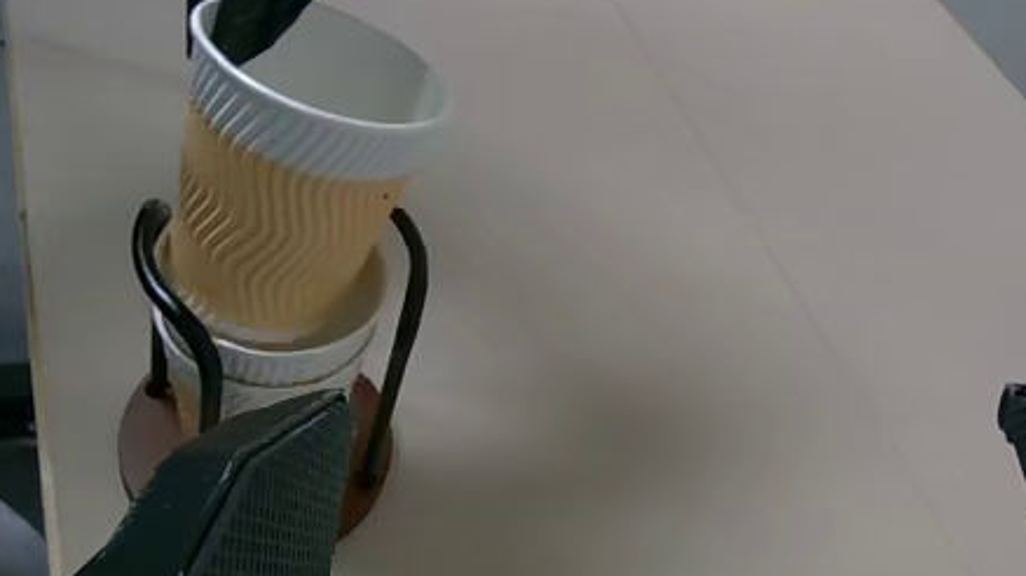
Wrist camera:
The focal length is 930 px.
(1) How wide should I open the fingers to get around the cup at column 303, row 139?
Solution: 61 mm
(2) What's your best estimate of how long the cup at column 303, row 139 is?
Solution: 100 mm
